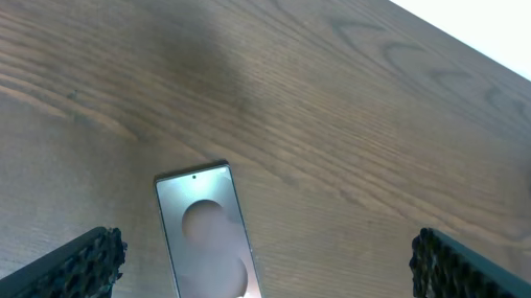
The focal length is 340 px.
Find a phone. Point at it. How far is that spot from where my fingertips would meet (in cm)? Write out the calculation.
Where the fingertips would meet: at (265, 248), depth ≈ 9.5 cm
Phone: at (215, 275), depth ≈ 31.8 cm
Ahead = object depth - fingertip depth = 31.8 - 9.5 = 22.3 cm
Right of the fingertips ≈ -4.9 cm
Down from the fingertips ≈ 10.5 cm
Distance = √(ahead² + right² + down²) = √(22.3² + (-4.9)² + 10.5²) = 25.1 cm
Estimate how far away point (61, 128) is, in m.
0.304
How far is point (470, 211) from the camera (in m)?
0.502
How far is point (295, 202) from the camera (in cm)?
38.2
